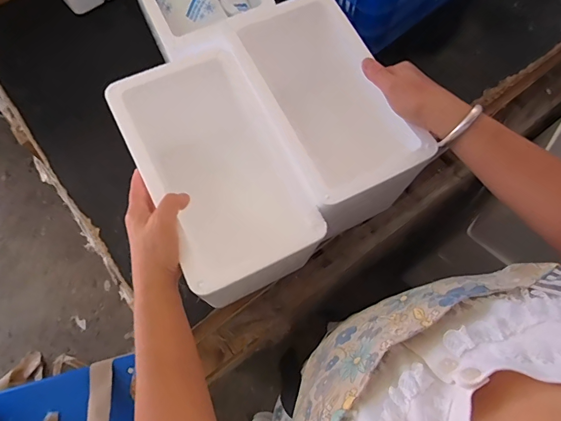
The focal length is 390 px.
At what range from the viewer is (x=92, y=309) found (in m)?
1.348

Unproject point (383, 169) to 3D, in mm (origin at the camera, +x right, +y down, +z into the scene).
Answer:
(164, -65, 621)

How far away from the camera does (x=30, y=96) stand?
687 mm

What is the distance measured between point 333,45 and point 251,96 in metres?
0.156

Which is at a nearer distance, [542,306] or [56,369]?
[542,306]

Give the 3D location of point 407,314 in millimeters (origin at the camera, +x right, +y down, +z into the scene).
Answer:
(105, 86, 322)

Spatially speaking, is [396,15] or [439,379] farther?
[396,15]

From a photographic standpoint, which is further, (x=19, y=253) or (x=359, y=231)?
(x=19, y=253)

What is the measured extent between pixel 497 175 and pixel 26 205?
60.30 inches

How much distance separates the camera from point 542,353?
24.1 centimetres

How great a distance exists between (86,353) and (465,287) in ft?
4.368

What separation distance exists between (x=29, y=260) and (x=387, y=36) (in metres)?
1.357

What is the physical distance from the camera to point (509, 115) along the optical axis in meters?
0.850

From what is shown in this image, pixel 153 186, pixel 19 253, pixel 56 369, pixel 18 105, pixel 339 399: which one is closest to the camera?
pixel 339 399

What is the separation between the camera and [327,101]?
1.979 feet

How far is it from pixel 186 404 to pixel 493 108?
0.697 m

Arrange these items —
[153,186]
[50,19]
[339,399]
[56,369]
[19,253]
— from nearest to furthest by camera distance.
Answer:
1. [339,399]
2. [153,186]
3. [50,19]
4. [56,369]
5. [19,253]

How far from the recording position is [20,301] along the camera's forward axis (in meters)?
1.333

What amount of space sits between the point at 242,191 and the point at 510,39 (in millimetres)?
695

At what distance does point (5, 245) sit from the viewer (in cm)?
138.8

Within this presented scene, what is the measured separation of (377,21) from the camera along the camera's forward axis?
0.655 metres

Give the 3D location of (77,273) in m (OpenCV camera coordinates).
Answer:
(-0.709, 0.218, 1.362)

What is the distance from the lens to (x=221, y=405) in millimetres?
1277
